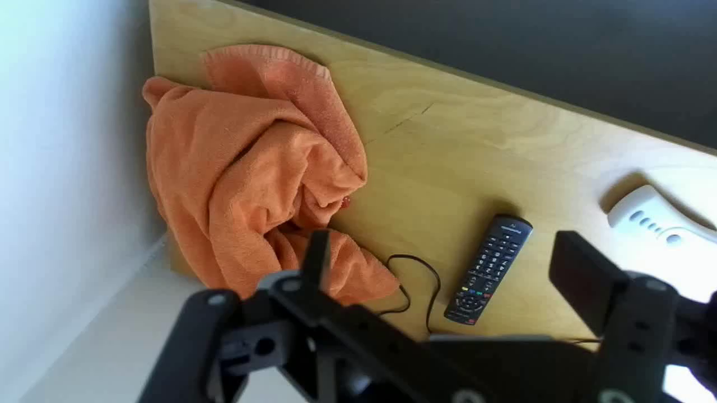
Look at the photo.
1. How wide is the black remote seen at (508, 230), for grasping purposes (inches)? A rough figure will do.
The width across the black remote seen at (508, 230) works out to 2 inches.
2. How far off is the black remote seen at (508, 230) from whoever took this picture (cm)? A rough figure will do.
The depth of the black remote seen at (508, 230) is 52 centimetres.
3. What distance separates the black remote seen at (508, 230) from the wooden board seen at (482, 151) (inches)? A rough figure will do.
Taking depth into account, the black remote seen at (508, 230) and the wooden board seen at (482, 151) are 4 inches apart.
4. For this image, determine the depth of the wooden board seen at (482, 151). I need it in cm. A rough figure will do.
From the lens, the wooden board seen at (482, 151) is about 49 centimetres away.
